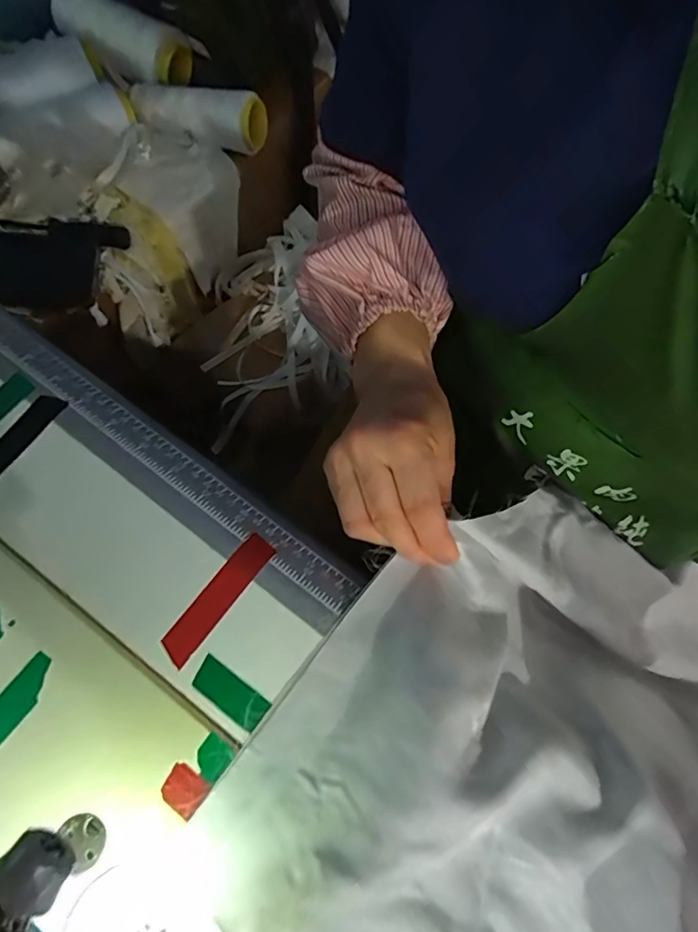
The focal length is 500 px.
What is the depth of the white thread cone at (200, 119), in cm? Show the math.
Edge pixels: (137, 115), (268, 123)
Physical size ≈ 15.5 cm
Size in pixels = √((268 − 137)² + (123 − 115)²) = 131 px
Distance from the camera = focal length × physical size ÷ size in pixels = 500 × 15.5 ÷ 131 = 59.2 cm
